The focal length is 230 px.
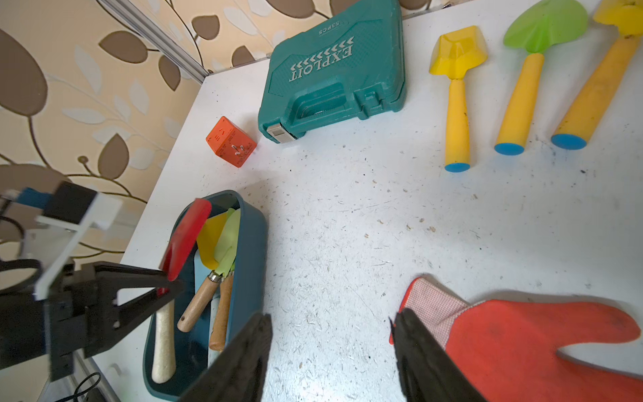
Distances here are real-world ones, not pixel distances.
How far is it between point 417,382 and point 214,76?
77.3 centimetres

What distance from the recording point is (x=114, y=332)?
23.6 centimetres

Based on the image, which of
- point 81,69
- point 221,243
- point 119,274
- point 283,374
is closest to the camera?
point 119,274

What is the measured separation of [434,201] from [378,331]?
0.15m

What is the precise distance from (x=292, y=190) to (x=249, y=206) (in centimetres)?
7.2

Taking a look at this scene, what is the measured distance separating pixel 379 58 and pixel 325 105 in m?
0.10

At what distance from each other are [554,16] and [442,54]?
0.11 m

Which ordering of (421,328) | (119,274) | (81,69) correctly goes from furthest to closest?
(81,69), (119,274), (421,328)

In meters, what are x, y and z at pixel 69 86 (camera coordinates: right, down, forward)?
(-0.558, -0.237, 0.513)

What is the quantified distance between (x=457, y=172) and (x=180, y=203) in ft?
1.79

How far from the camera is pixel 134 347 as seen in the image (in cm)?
43.6

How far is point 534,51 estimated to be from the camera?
0.781 feet

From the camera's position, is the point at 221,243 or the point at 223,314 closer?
the point at 223,314

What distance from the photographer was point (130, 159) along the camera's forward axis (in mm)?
622

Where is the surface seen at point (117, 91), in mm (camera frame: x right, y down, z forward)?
(-516, -259, 580)

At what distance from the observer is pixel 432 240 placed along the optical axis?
0.25 m

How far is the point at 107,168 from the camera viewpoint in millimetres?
586

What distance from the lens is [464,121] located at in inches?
9.77

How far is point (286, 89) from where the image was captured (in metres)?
0.38

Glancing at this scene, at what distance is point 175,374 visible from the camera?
12.59 inches

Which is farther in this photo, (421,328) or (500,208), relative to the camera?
(500,208)

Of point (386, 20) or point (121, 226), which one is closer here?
point (386, 20)

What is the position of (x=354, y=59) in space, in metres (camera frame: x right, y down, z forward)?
(0.048, -0.187, 0.315)
